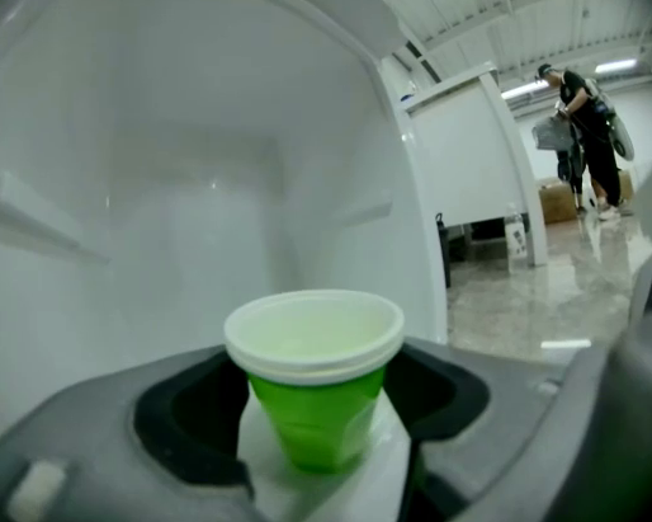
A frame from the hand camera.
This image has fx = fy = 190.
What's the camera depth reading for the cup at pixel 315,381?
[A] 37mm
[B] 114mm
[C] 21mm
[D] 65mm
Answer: D
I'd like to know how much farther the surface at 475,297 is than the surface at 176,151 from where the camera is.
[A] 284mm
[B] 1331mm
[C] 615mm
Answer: A
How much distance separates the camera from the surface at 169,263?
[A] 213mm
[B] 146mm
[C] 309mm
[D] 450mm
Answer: B
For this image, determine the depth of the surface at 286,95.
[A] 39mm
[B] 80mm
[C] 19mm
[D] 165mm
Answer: D
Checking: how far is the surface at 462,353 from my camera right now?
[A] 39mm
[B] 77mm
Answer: B
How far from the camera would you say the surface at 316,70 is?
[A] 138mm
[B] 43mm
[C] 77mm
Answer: A
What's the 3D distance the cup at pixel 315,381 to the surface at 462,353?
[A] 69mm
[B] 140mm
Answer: A
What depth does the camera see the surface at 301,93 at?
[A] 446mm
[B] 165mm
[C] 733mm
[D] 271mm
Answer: B
